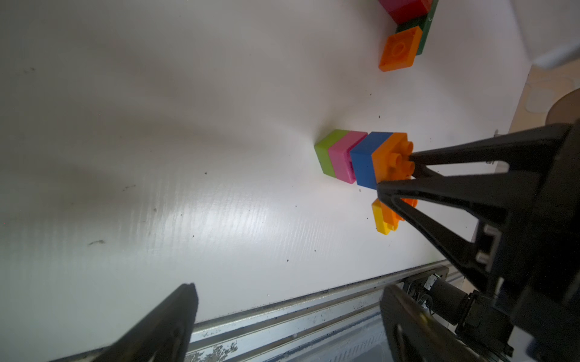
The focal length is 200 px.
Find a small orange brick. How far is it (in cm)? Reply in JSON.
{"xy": [401, 47], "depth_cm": 19.7}
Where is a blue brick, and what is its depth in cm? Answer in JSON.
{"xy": [361, 154], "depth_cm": 15.8}
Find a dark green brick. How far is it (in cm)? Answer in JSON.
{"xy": [421, 21], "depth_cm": 19.4}
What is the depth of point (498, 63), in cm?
38.0
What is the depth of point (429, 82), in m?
0.272
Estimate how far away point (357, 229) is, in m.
0.257
